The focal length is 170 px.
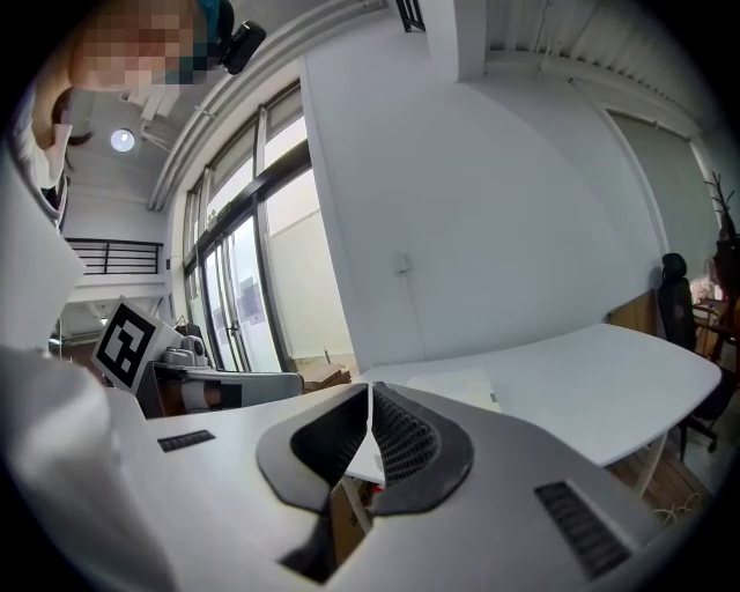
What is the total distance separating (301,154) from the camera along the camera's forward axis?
50.79 inches

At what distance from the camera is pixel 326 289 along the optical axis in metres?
1.33

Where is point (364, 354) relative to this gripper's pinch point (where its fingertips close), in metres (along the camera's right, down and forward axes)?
(-0.020, 0.260, 0.809)

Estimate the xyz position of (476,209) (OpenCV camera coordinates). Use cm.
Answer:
(51.0, -41.3, 70.6)

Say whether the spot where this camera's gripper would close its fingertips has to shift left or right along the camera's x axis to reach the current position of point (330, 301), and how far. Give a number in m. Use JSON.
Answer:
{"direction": "left", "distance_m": 0.299}

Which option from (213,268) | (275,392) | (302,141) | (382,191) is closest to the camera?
(275,392)

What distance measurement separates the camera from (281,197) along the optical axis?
1.54 metres

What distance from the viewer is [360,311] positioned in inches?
36.14

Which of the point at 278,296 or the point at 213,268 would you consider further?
the point at 213,268

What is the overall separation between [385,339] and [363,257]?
1.469 feet

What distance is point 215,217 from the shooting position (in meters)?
1.79

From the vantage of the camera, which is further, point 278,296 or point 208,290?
point 208,290

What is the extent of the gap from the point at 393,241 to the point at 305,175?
1.27 meters

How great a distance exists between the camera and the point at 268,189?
150.9 centimetres

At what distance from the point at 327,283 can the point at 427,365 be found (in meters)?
0.92

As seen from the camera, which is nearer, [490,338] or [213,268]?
[490,338]

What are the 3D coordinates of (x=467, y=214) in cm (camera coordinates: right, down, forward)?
(46.5, -39.0, 72.3)

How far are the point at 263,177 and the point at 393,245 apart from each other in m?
1.71

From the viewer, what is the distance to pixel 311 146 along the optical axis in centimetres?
97.6

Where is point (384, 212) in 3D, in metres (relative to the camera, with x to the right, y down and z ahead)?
(0.076, -0.441, 0.860)

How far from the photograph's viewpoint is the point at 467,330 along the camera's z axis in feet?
2.46

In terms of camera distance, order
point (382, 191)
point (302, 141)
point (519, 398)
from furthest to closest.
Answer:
point (302, 141)
point (382, 191)
point (519, 398)

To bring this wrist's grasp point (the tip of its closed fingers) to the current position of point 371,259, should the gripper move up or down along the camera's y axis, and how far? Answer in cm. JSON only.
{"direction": "up", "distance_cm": 24.5}

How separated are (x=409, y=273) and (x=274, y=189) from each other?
5.613 feet

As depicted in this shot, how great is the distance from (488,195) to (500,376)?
79.2 cm

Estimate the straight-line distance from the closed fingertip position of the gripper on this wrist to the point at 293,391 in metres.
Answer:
0.06

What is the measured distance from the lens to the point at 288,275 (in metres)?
1.49
